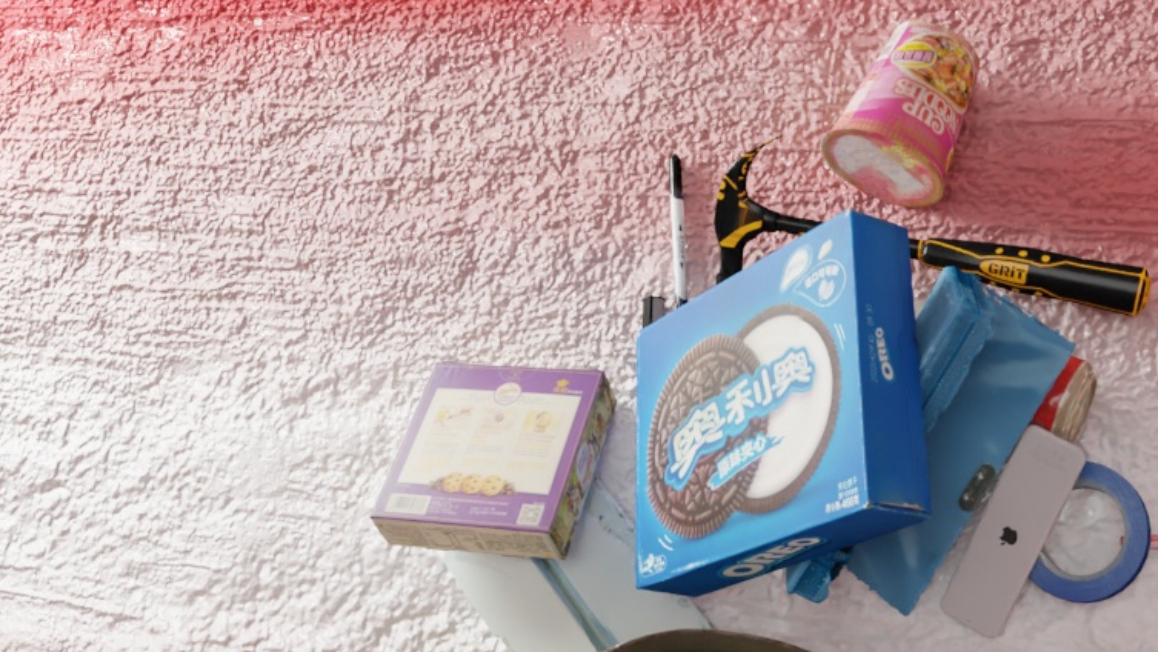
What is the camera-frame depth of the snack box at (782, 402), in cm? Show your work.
Edges: (899, 227), (641, 587)
Real size parallel to the image plane ≈ 29.0 cm
Size in pixels = sqrt((899 - 641)^2 + (587 - 227)^2) = 443 px
Focal length ≈ 1410 px
Distance from the camera = focal length * real size / size in pixels = 1410 * 29.0 / 443 = 92.3 cm
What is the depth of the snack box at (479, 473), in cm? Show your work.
Edges: (391, 463), (599, 463)
Real size parallel to the image plane ≈ 15.3 cm
Size in pixels = 599 - 391 = 208 px
Distance from the camera = focal length * real size / size in pixels = 1410 * 15.3 / 208 = 103.7 cm
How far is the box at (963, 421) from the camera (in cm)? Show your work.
Edges: (992, 289), (814, 601)
Real size parallel to the image plane ≈ 23.7 cm
Size in pixels = sqrt((992 - 814)^2 + (601 - 289)^2) = 359 px
Distance from the camera = focal length * real size / size in pixels = 1410 * 23.7 / 359 = 93.1 cm
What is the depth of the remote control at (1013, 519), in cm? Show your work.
Edges: (1056, 434), (963, 625)
Real size parallel to the image plane ≈ 14.2 cm
Size in pixels = sqrt((1056 - 963)^2 + (625 - 434)^2) = 212 px
Distance from the camera = focal length * real size / size in pixels = 1410 * 14.2 / 212 = 94.4 cm
